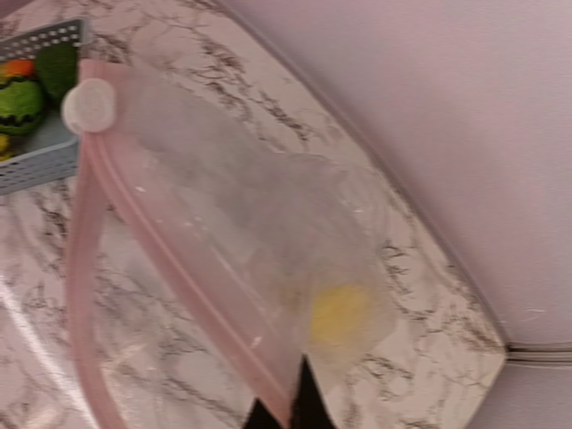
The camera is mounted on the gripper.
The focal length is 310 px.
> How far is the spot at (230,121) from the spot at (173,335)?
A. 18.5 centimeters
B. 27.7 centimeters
B
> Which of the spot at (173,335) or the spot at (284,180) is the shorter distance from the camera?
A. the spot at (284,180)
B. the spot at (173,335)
B
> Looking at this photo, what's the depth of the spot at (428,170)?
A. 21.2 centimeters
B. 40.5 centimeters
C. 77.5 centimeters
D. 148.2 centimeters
B
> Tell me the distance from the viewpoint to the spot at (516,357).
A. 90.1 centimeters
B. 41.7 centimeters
B
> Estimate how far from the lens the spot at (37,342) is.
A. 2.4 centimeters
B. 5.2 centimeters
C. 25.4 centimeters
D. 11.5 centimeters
C
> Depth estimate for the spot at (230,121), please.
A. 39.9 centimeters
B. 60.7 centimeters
A
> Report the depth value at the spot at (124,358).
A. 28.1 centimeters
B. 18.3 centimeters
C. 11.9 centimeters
A
